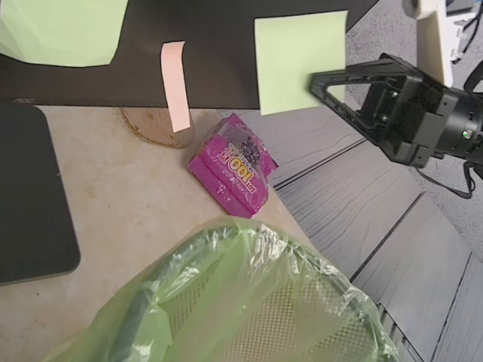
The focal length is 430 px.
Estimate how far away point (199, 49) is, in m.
0.38
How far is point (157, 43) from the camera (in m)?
0.35
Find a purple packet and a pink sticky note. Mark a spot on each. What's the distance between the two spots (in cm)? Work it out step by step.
Purple packet: pixel (233, 164), depth ≈ 66.5 cm
Pink sticky note: pixel (173, 49), depth ≈ 36.2 cm
Gap in the image plane ≈ 12.7 cm
Depth gap = 66.5 - 36.2 = 30.3 cm
Straight-line distance = √(gap in the image plane² + depth gap²) = √(12.7² + 30.3²) = 32.9 cm
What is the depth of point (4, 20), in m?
0.26
